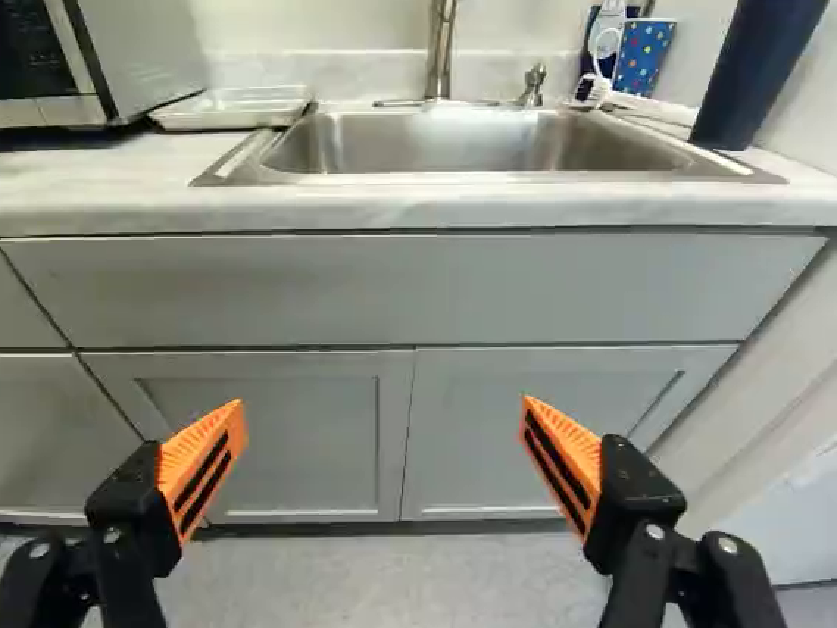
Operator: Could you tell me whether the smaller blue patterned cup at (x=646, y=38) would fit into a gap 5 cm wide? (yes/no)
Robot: No.
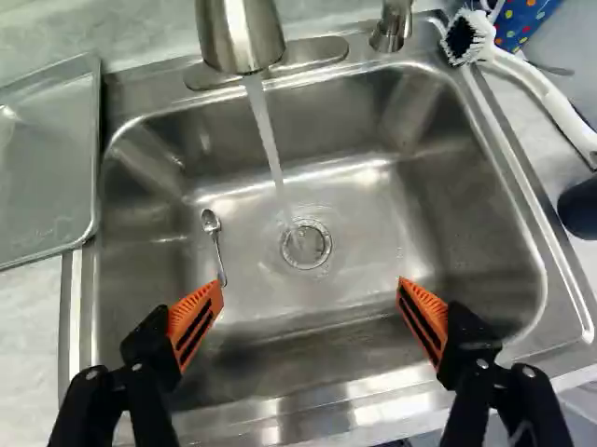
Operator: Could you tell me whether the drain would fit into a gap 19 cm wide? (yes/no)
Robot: Yes.
